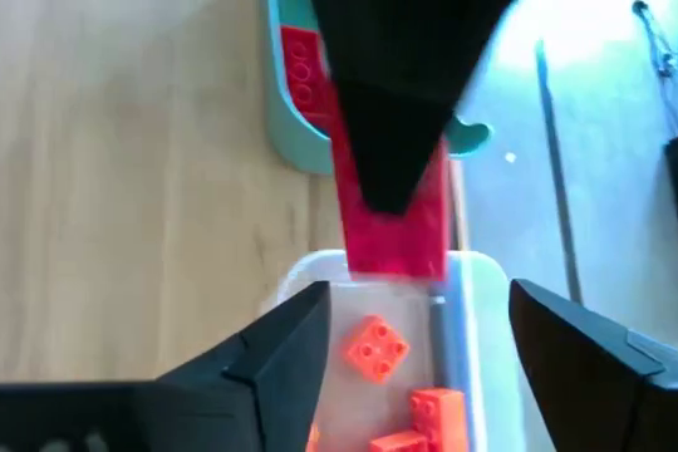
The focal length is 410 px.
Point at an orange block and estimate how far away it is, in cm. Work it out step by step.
Location: (437, 403)
Endpoints: (413, 423), (464, 418)
Apparent size = sqrt((464 - 413)^2 + (423 - 418)^2) = 51 px
Actual size: about 3.6 cm
Depth = focal length * actual size / apparent size = 410 * 3.6 / 51 = 28.9 cm
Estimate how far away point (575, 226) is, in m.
1.828
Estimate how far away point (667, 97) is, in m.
2.582
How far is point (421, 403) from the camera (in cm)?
28.0
